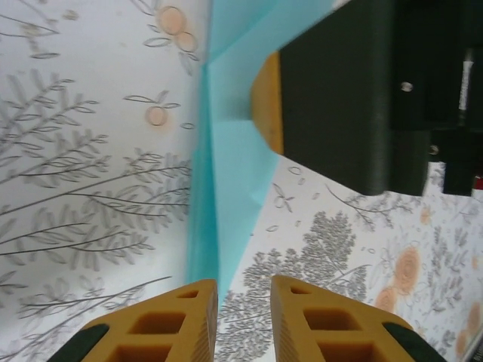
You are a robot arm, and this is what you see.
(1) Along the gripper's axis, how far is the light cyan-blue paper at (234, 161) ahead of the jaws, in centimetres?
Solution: It's 6.7 centimetres.
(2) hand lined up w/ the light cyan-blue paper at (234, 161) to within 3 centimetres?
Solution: Yes
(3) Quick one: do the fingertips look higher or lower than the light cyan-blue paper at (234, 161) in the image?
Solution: In the image, the fingertips appear lower than the light cyan-blue paper at (234, 161).
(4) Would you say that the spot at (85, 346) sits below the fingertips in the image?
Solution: Yes.
